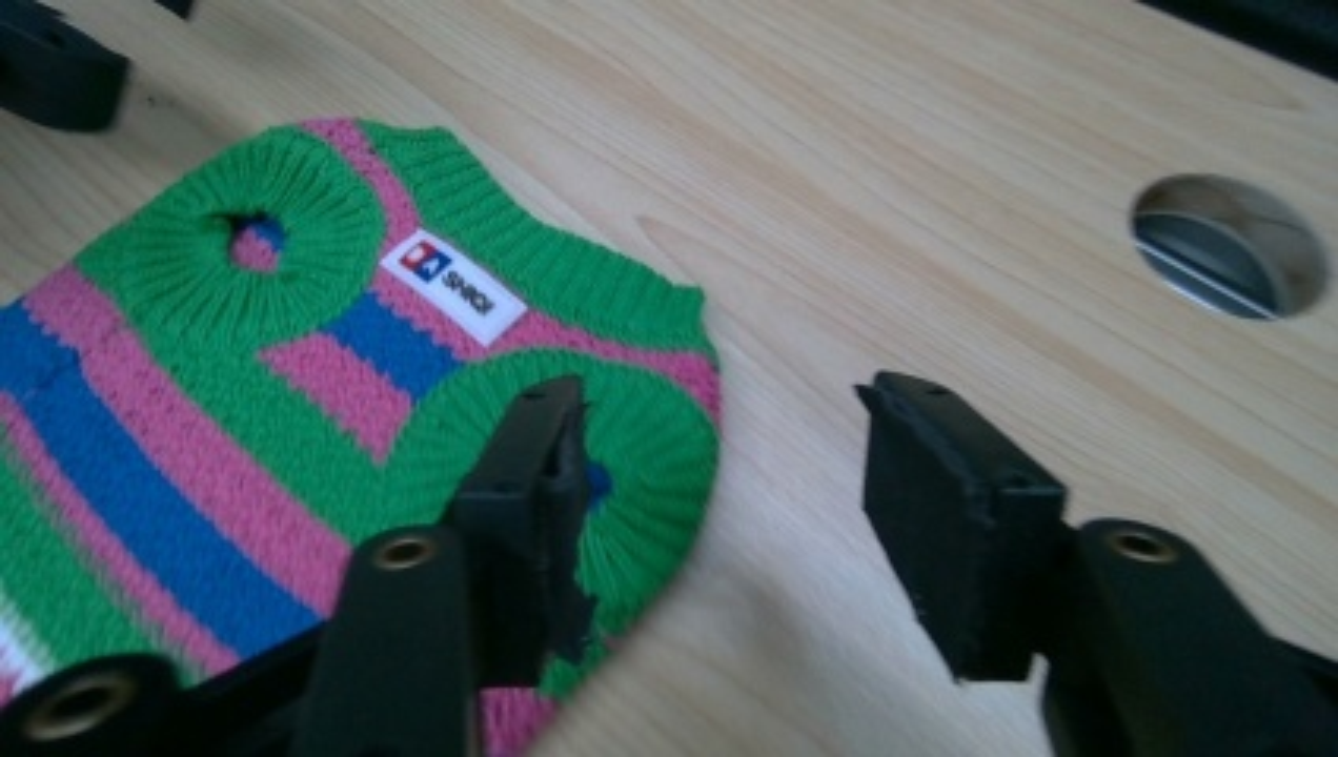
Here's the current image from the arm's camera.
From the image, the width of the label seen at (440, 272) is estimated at 14 mm.
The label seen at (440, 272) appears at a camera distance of 170 mm.
